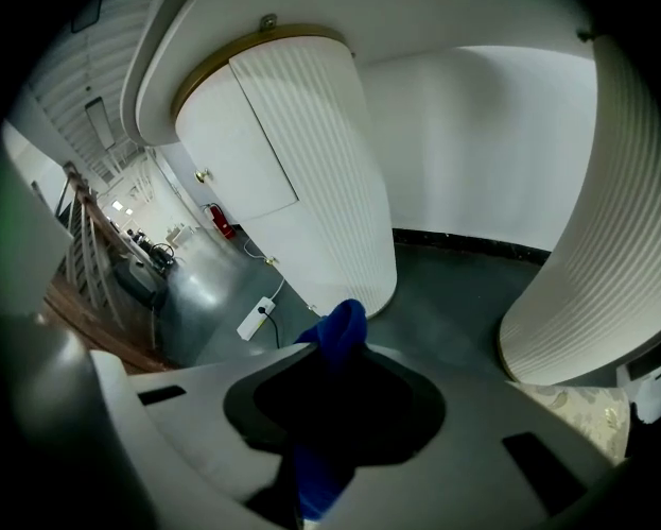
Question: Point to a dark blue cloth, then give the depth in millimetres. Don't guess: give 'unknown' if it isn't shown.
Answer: <340, 327>, 107 mm

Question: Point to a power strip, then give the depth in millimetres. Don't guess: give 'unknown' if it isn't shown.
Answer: <255, 319>, 720 mm

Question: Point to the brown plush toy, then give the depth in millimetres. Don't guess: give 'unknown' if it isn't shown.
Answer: unknown

